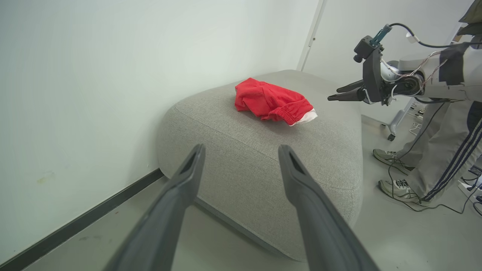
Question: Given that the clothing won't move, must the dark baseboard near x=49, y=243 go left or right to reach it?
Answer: right

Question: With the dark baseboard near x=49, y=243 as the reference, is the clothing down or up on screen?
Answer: up

